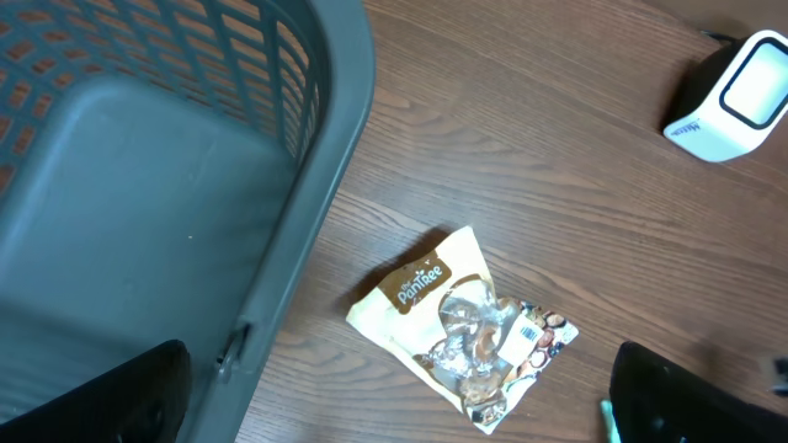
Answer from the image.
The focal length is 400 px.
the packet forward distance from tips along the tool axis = 25 cm
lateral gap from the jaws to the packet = 8 cm to the right
